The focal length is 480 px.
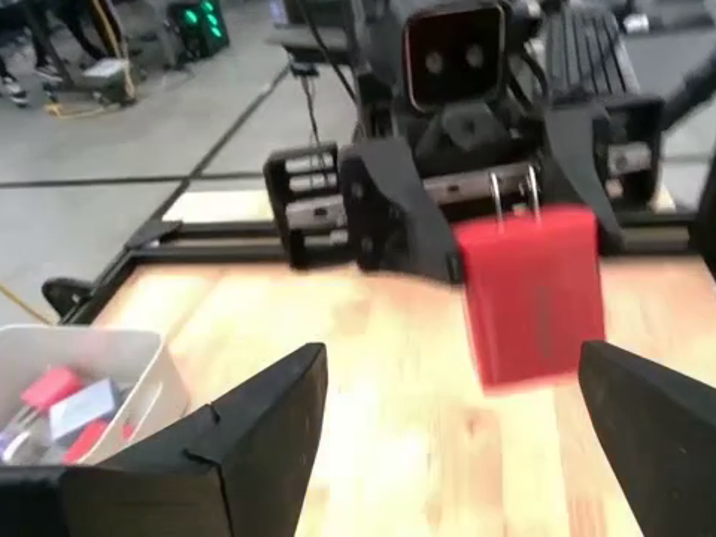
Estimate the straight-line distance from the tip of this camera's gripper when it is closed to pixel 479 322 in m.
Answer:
0.06

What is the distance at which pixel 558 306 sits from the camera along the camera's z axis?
15.7 cm

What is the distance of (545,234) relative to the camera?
6.03 inches

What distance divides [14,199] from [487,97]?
11.359ft

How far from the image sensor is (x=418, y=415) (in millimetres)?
433

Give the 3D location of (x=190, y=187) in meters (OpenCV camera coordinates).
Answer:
(-0.909, -0.445, 2.746)

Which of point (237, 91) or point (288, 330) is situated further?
point (237, 91)

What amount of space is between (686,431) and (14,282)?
2738 mm

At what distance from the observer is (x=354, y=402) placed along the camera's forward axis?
1.505ft

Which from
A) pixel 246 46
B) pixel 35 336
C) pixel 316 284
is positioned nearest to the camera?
pixel 35 336

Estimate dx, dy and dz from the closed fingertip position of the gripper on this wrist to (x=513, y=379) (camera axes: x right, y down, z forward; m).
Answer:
(0.034, 0.019, 0.056)

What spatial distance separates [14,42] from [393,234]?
5.47m

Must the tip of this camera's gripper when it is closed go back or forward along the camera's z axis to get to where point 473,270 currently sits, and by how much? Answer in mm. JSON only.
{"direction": "forward", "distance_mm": 49}

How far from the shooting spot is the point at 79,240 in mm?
2506

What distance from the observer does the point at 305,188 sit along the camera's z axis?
8.89 inches

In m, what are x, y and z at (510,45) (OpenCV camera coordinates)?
(0.070, -0.102, 0.216)

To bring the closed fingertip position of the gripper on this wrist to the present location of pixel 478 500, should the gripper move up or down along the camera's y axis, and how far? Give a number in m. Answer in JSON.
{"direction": "down", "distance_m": 0.160}

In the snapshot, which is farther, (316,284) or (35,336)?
(316,284)

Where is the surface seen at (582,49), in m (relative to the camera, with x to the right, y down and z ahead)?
(0.370, -0.360, 0.762)

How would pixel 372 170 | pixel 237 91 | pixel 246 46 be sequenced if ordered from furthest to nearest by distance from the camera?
pixel 246 46
pixel 237 91
pixel 372 170

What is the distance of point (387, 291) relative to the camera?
22.25 inches

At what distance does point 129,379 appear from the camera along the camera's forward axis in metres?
0.51

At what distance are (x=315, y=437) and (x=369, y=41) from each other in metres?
0.23

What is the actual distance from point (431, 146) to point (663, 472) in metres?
0.18

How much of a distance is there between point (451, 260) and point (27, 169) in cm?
382.6

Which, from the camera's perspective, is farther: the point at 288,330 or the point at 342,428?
the point at 288,330

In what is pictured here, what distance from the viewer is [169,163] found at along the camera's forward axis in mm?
3008
